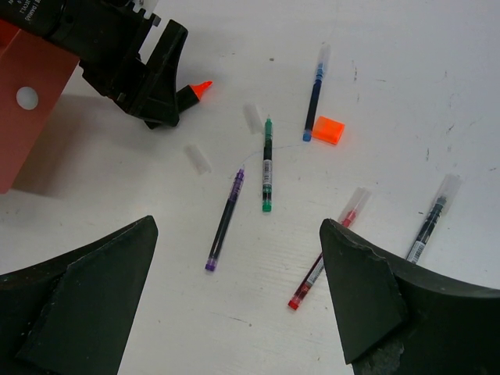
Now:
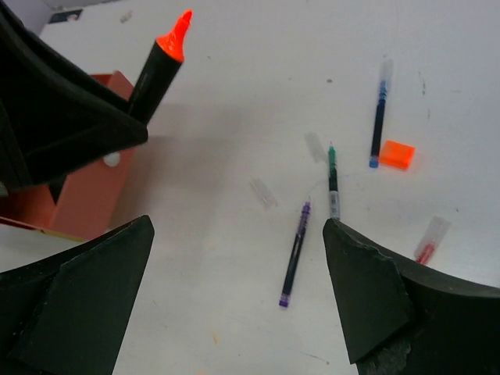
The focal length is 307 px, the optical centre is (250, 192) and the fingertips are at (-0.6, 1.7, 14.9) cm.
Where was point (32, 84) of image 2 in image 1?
out of view
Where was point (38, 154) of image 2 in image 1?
out of view
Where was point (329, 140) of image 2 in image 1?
[266, 113]
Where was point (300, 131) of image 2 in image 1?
[239, 102]
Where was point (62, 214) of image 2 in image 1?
out of view
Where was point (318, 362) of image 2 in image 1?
[241, 325]
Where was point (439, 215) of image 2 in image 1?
[362, 186]
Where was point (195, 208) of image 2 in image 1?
[123, 171]
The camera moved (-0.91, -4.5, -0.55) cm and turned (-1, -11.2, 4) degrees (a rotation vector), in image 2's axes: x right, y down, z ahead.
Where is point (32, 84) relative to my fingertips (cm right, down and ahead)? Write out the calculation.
In image 1: out of view, so can't triangulate
Estimated depth ≈ 14.4 cm
Right of the camera ≈ -10.4 cm
Down from the camera ≈ -5.1 cm
Offset = (right, down, depth) - fingertips = (-10.4, -5.1, 14.4) - (-0.6, 1.7, 14.9) = (-9.8, -6.8, -0.5) cm
Between the fingers? no
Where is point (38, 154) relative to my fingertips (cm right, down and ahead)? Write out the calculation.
In image 1: out of view, so can't triangulate
Estimated depth ≈ 16.8 cm
Right of the camera = (x - centre x) · depth / focal length = (38 - 250) · 16.8 / 307 = -11.6 cm
Down from the camera = (y - centre y) · depth / focal length = (154 - 192) · 16.8 / 307 = -2.1 cm
Offset = (right, down, depth) - fingertips = (-11.6, -2.1, 16.8) - (-0.6, 1.7, 14.9) = (-11.0, -3.8, 1.9) cm
Between the fingers? no
